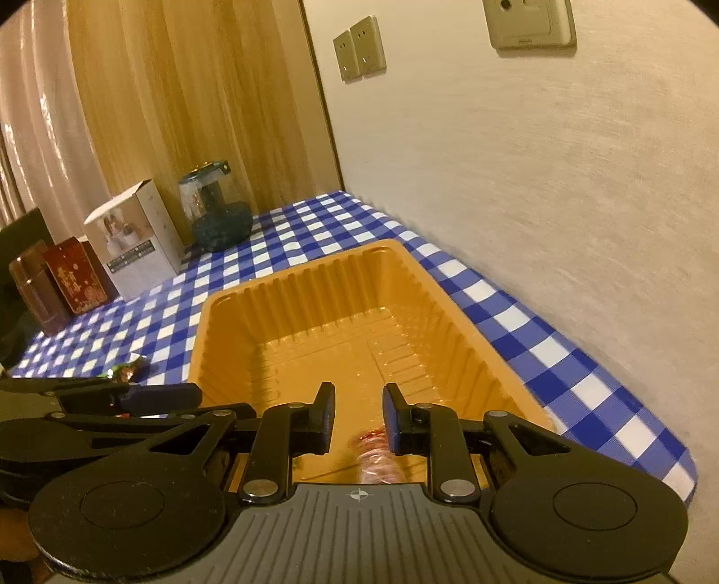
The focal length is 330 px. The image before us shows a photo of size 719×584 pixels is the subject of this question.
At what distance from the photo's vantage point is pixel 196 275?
1.792ft

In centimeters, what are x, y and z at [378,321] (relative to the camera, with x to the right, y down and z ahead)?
(2.1, 1.1, 34.6)

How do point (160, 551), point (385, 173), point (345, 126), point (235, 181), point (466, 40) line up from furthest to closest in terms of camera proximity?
point (235, 181) → point (345, 126) → point (385, 173) → point (466, 40) → point (160, 551)

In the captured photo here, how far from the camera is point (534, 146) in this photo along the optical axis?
22.2cm

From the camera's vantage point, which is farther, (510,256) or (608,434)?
(510,256)

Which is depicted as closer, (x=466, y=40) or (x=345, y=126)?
(x=466, y=40)

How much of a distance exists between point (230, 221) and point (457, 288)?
431 millimetres

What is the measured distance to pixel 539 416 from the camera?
0.149m

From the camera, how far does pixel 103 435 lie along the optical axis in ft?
0.295

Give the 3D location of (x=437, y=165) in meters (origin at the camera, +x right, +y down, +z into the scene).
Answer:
(0.096, -0.174, 0.372)

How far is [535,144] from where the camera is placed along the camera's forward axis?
0.219m

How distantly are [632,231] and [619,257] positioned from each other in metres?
0.024

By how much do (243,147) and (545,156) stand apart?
1.969 feet

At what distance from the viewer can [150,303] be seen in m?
0.507

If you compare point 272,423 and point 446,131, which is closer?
point 272,423

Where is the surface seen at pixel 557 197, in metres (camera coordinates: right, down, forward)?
(0.160, -0.090, 0.223)

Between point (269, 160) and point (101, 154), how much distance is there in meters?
0.382

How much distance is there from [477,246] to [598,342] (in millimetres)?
180

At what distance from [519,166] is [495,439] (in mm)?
258

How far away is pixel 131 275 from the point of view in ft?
1.730

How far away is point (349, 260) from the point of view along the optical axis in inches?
13.48

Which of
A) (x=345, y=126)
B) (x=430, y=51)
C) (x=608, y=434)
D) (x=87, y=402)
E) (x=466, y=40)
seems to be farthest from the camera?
(x=345, y=126)

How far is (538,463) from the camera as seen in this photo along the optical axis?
60mm
